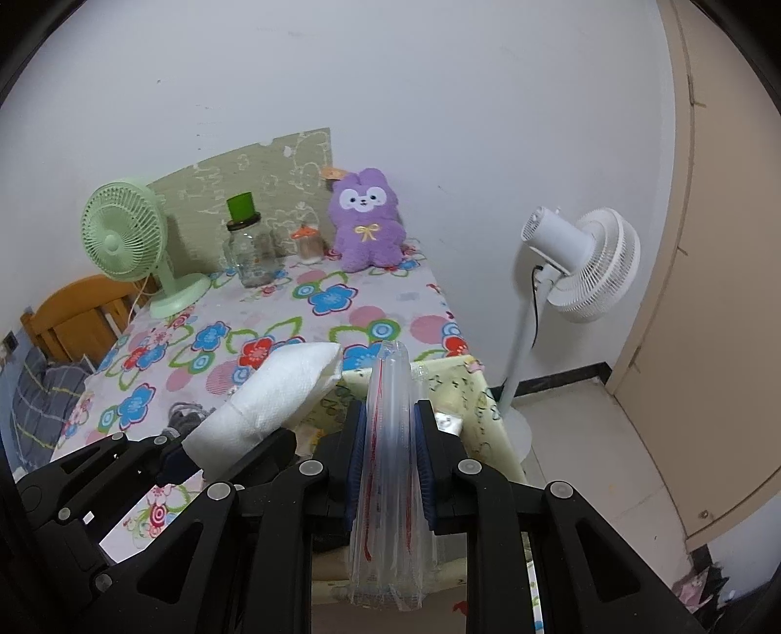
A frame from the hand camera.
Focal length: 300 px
- Which way should the white floor fan slide to get closer to the centre of the photo, left or right? Format: JSON
- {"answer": "left"}
- Trading the positions of the purple plush bunny and the white floor fan, which of them, the white floor fan or the purple plush bunny, moves to the left? Format: JSON
- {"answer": "the white floor fan"}
